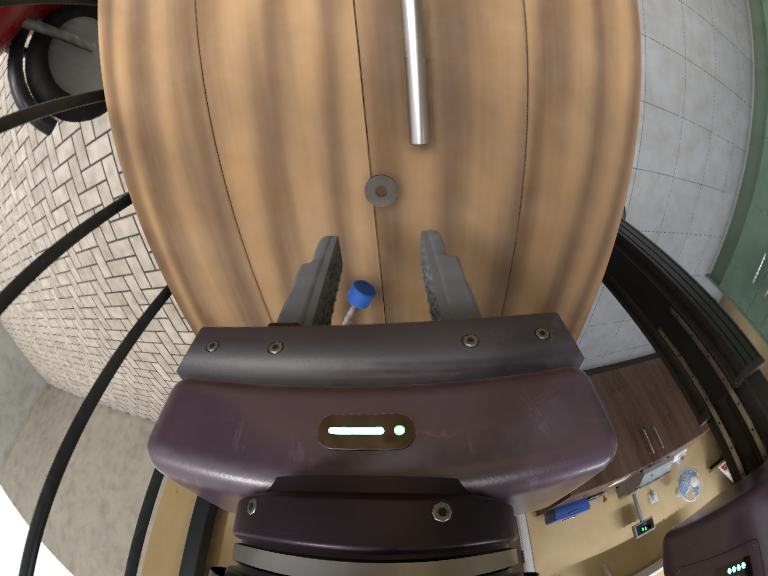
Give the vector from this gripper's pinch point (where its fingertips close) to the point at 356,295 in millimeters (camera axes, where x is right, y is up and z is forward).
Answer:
(-21, -28, 84)

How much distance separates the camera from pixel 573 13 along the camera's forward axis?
117 millimetres

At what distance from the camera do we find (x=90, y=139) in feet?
2.430

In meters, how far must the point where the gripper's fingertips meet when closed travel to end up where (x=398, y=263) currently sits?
0.090

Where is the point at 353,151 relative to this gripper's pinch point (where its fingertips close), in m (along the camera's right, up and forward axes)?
(-0.020, 0.076, 0.033)

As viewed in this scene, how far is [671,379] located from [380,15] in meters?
2.519

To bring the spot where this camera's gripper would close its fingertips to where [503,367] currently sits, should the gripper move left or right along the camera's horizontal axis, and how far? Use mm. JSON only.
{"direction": "right", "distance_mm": 30}

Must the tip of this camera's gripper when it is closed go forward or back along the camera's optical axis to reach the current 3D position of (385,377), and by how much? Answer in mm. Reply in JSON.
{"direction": "back", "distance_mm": 98}

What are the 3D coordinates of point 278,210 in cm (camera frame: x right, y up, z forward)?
(-8.5, 6.3, 22.2)

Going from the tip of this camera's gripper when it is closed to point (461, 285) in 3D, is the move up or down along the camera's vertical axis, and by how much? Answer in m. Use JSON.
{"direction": "down", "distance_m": 0.021}

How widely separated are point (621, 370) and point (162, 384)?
11.190ft

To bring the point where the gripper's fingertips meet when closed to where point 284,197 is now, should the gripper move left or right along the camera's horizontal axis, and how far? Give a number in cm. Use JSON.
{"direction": "left", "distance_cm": 7.6}

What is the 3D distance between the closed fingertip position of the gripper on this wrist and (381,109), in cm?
10.2

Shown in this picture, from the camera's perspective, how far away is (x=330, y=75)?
16.2 cm

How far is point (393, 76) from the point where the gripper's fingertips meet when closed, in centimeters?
12.1

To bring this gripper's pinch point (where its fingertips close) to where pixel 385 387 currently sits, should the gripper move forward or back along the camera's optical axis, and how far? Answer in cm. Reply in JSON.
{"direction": "back", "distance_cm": 10.0}

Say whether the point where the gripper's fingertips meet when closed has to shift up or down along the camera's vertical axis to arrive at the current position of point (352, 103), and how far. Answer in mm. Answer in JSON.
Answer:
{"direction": "up", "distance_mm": 105}

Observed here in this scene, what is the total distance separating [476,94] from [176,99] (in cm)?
23.0

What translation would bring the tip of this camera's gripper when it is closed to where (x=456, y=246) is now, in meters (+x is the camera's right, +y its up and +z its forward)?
(0.063, 0.013, 0.079)

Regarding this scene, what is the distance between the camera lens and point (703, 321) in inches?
12.67
